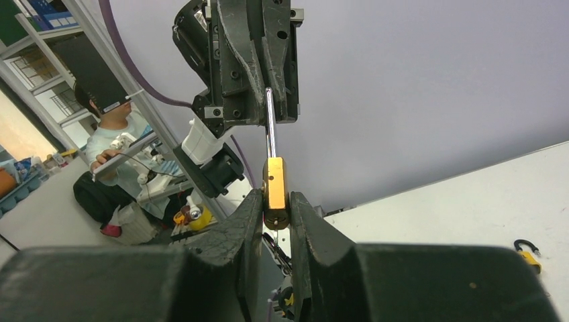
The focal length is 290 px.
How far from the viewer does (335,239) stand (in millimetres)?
84

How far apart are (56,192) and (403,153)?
2.539 meters

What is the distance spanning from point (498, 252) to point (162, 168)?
1537 mm

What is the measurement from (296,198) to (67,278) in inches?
3.98

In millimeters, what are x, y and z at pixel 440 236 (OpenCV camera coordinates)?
(365, 175, 668)

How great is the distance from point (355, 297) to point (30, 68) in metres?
2.982

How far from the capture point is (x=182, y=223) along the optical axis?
3.792ft

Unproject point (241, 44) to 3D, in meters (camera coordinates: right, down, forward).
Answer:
(-0.028, -0.079, 0.198)

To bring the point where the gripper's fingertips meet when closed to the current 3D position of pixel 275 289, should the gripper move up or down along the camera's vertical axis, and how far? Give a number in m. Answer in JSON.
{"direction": "down", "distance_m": 0.307}

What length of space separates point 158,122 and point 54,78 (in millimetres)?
2214

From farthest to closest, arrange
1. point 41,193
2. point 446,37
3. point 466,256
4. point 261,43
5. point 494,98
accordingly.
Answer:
point 41,193 → point 494,98 → point 446,37 → point 261,43 → point 466,256

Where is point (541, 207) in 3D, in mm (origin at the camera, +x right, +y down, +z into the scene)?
(560, 102, 622)

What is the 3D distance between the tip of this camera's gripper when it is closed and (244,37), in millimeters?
119

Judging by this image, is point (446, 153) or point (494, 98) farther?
point (446, 153)

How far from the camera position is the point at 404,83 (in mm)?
710

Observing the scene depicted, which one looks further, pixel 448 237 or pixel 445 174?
pixel 445 174

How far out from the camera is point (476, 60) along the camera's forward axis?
677mm

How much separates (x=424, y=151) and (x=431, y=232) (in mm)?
232

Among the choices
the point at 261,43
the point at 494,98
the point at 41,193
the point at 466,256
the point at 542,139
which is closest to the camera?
the point at 466,256

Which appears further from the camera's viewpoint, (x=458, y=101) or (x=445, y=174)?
(x=445, y=174)

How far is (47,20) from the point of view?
212.3 centimetres

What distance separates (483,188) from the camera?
2.375 feet

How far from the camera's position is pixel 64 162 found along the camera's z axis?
241.6 cm

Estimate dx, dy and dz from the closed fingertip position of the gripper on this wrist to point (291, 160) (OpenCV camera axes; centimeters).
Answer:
(2.9, -1.8, 68.3)

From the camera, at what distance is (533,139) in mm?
780

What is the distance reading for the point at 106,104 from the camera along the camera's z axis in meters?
0.845

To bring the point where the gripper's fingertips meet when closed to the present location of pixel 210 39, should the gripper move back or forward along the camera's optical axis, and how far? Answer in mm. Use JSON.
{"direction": "forward", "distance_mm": 85}
